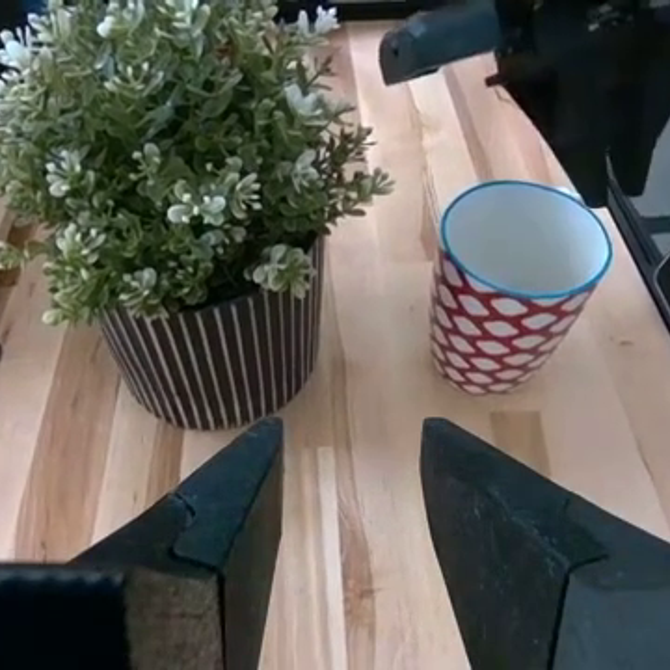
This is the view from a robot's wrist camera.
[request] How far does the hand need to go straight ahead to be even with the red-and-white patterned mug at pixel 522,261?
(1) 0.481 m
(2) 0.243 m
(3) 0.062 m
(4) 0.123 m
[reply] 2
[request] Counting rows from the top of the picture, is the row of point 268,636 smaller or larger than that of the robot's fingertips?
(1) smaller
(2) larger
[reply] 2
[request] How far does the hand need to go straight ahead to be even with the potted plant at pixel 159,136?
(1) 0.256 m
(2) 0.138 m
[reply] 2
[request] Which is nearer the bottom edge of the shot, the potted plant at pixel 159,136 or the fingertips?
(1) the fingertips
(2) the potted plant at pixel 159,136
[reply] 1
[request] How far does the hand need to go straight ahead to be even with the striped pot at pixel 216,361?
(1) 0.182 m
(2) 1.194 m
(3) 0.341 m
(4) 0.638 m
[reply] 1
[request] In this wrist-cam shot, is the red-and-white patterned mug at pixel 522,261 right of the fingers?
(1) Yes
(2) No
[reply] 1
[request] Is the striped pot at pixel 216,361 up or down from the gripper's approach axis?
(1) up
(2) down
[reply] 2
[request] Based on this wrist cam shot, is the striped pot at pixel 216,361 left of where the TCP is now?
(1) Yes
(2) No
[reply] 1
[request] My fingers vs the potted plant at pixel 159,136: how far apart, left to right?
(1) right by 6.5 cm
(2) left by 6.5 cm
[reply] 2
